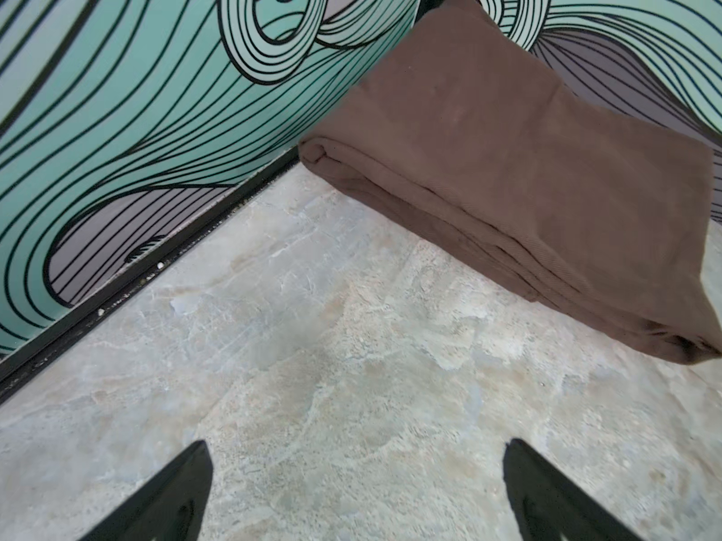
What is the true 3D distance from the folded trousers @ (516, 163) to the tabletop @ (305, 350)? The vector from the folded trousers @ (516, 163) to the tabletop @ (305, 350) has a length of 0.240 meters.
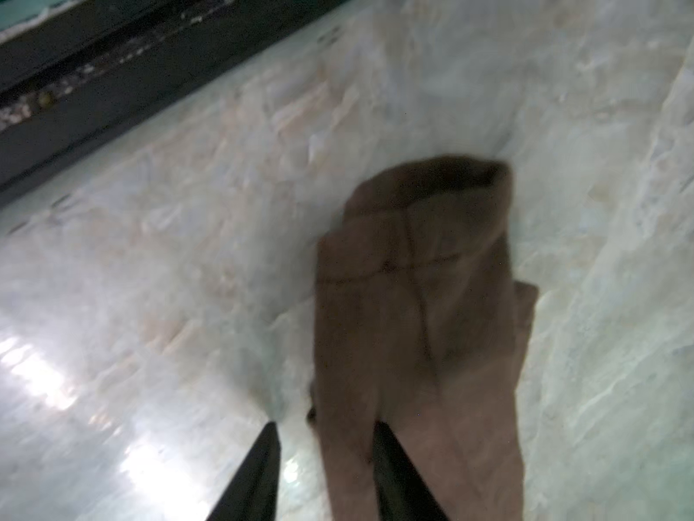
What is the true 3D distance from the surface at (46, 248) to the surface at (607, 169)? The vector from the surface at (46, 248) to the surface at (607, 169) has a length of 0.193 meters.
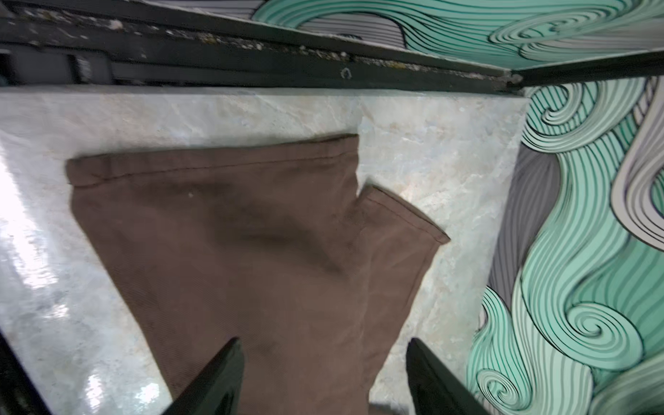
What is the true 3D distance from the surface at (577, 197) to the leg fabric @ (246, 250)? The vector from the surface at (577, 197) to the leg fabric @ (246, 250) has a length of 0.610 meters.
